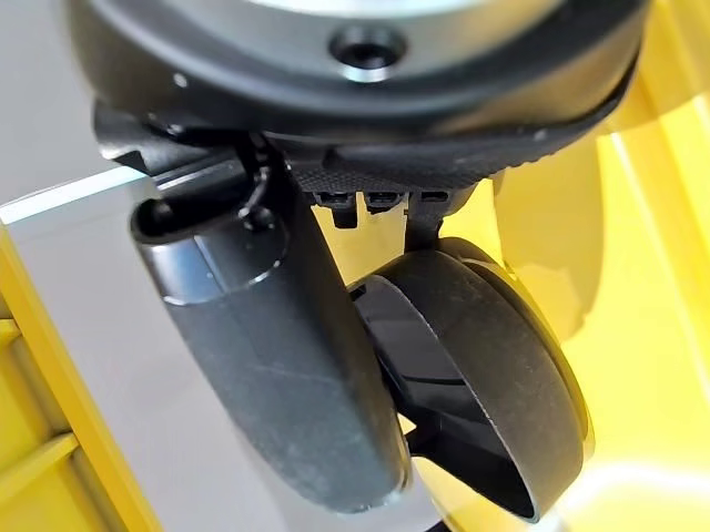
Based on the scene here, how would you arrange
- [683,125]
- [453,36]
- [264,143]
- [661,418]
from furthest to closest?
[661,418]
[683,125]
[264,143]
[453,36]

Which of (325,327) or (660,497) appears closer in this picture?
(325,327)

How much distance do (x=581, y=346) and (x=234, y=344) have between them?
158 millimetres

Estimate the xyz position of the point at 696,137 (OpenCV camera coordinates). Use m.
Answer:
(0.098, -0.040, 0.094)

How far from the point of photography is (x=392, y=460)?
0.279 ft

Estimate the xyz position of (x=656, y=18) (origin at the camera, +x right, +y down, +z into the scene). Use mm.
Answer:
(82, -70, 88)

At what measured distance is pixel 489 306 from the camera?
0.139 meters

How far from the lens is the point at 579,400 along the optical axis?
0.531 ft

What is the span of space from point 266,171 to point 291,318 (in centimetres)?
2.8

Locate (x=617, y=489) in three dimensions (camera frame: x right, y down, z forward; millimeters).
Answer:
(138, 112, 172)

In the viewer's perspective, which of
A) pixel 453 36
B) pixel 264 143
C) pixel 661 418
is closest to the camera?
pixel 453 36

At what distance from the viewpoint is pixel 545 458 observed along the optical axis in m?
0.130

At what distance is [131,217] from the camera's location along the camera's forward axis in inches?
2.37

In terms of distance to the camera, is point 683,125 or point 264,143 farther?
point 683,125

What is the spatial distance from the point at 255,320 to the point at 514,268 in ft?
0.433

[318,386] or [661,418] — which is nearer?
[318,386]

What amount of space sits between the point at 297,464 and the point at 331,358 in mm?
28

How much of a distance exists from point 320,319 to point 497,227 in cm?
12.4

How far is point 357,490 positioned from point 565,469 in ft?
0.345

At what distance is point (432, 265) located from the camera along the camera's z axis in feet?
0.464

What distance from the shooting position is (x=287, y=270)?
63 millimetres

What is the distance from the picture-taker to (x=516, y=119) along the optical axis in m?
0.047

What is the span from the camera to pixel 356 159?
0.060m
